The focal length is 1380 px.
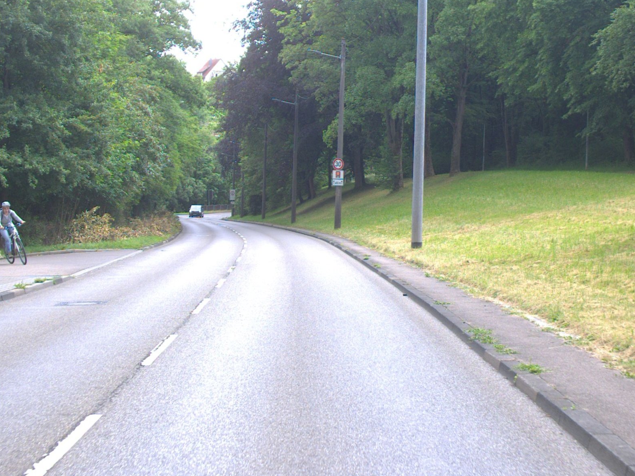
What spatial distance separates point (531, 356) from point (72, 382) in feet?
14.1

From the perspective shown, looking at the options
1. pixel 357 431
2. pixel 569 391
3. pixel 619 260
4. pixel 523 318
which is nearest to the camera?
pixel 357 431

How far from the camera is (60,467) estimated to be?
8130 mm

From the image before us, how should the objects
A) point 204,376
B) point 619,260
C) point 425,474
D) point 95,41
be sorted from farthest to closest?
point 95,41 > point 619,260 > point 204,376 > point 425,474

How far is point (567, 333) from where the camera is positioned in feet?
50.4

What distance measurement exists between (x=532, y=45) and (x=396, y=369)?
2566 inches

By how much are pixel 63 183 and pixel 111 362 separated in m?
35.9

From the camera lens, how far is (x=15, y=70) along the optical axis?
150ft

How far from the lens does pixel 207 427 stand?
9567mm

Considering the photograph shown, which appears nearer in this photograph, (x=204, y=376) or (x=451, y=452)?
(x=451, y=452)

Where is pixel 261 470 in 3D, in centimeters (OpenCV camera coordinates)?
(-32, 134, 801)

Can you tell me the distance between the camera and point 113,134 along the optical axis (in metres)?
46.0

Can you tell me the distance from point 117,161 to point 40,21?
6.17 meters

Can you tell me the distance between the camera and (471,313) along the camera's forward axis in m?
18.0

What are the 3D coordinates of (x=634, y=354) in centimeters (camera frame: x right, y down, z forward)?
(302, 110, 1309)

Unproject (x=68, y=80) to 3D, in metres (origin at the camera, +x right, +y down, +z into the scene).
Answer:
(-8.45, -5.31, 47.01)

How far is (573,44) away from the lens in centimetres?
7414

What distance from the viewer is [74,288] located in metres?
25.7

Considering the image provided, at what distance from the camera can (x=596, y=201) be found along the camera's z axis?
46.5 m

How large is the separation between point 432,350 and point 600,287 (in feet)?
19.5

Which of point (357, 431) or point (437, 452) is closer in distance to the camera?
point (437, 452)

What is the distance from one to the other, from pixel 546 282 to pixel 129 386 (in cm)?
1113

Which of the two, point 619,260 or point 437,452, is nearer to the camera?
point 437,452
